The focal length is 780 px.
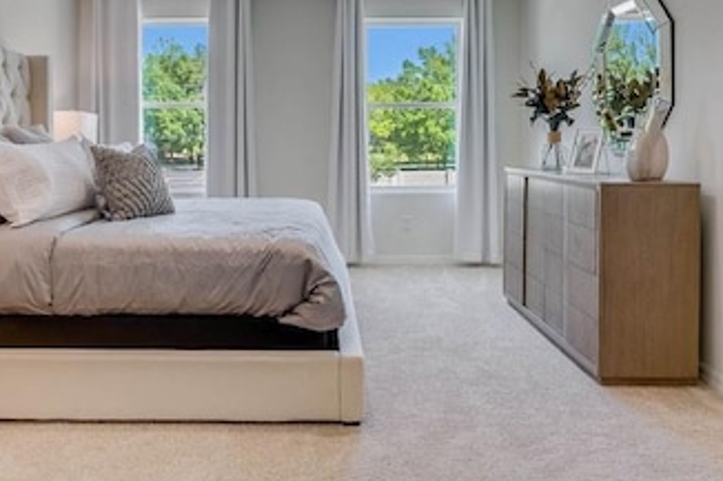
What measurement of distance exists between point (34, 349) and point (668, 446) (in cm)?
235

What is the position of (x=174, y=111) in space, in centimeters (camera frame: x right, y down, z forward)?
(-162, -111, 653)

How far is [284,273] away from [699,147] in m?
2.03

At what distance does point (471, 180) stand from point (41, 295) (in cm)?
446

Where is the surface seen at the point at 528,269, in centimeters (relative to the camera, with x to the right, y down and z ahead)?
(100, 16, 479)

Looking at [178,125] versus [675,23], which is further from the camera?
[178,125]

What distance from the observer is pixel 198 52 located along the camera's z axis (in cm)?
648

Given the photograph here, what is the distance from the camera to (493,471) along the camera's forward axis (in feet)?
8.81

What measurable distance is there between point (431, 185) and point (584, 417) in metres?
3.86

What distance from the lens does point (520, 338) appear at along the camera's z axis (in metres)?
4.42

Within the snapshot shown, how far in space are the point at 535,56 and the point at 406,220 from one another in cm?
176

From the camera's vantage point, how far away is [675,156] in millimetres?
3857

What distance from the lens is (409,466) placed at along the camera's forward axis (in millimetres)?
2696

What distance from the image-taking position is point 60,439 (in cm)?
286

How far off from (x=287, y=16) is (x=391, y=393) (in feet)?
13.3

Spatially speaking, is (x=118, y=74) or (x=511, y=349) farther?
(x=118, y=74)

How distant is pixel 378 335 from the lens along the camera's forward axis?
439cm

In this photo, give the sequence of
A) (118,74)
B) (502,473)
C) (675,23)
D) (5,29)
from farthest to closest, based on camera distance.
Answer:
(118,74), (5,29), (675,23), (502,473)

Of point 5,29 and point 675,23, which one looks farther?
point 5,29

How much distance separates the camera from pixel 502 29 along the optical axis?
21.8ft

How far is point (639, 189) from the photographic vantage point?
3530mm

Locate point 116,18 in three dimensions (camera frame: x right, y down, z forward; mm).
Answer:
(-2069, -1868, 6287)

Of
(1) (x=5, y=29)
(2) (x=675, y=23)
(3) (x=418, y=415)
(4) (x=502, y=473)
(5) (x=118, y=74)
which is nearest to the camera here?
(4) (x=502, y=473)
